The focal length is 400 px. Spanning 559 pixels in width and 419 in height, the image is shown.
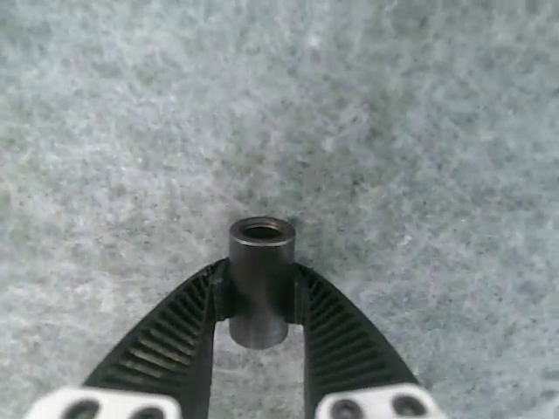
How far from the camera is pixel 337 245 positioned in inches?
4.94

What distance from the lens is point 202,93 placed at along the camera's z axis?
112 mm

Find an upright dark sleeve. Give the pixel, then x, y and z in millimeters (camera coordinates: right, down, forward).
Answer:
[260,263], at (-4, 15, 106)

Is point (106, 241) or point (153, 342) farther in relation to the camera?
point (106, 241)

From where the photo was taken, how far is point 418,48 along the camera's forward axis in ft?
0.35

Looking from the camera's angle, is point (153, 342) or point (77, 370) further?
point (77, 370)

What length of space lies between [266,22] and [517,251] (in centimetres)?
10.4

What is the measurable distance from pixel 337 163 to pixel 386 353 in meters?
0.06

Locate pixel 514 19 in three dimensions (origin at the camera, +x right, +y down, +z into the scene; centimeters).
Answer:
(6.4, -5.0, 10.6)

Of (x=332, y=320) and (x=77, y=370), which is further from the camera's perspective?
(x=77, y=370)

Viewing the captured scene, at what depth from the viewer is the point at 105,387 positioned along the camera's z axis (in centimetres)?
7.7

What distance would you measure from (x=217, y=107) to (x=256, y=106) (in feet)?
0.04

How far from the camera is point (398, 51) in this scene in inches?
4.26

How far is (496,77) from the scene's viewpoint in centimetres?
11.0

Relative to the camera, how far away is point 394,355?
8.8 centimetres

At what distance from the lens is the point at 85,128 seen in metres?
0.12

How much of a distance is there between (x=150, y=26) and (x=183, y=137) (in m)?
0.03

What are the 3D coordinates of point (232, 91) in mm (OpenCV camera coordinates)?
(-12, -33, 112)
